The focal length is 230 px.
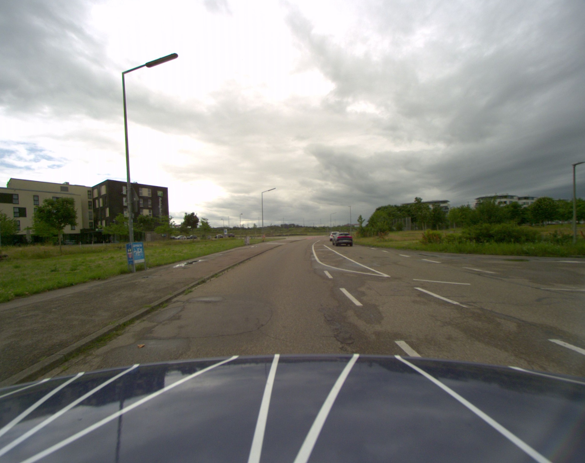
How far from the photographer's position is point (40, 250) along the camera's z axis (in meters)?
21.6

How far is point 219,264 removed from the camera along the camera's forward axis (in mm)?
12172

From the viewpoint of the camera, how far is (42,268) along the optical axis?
467 inches

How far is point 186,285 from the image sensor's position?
7.34 metres

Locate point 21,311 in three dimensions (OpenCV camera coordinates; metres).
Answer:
(-6.13, 1.81, 4.84)

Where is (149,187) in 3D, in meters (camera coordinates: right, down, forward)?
(-41.19, -12.45, 64.77)

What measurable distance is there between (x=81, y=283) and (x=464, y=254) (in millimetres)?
21073

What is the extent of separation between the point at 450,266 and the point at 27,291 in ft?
51.5

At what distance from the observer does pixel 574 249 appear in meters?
14.2

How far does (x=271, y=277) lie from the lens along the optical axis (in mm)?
8978

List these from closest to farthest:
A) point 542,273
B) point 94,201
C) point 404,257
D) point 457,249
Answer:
point 542,273 < point 404,257 < point 457,249 < point 94,201

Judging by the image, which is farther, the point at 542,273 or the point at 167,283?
the point at 542,273

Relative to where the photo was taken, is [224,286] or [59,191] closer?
[224,286]

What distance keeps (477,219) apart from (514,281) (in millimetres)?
13885

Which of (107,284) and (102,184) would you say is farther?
(102,184)

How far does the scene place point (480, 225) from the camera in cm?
1826

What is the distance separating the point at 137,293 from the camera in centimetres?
639

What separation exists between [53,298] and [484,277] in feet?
44.3

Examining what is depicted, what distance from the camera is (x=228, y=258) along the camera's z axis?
50.2ft

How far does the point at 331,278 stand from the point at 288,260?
593cm

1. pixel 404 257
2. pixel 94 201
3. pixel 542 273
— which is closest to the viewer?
pixel 542 273

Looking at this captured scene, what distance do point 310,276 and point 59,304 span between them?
24.7ft

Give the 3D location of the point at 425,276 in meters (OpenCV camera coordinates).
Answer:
(4.96, 1.68, 9.13)
